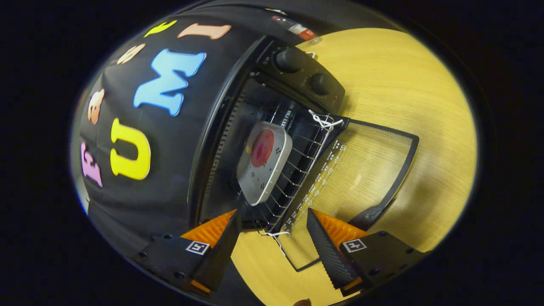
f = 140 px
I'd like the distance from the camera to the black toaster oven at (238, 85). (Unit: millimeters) That's 126 millimeters.
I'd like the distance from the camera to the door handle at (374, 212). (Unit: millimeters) That's 105 millimeters.
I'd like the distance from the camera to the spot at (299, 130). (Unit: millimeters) That's 252 millimeters.
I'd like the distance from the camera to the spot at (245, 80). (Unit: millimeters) That's 127 millimeters.
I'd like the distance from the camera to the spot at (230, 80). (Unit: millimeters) That's 121 millimeters.
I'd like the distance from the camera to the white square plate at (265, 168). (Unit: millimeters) That's 199 millimeters.
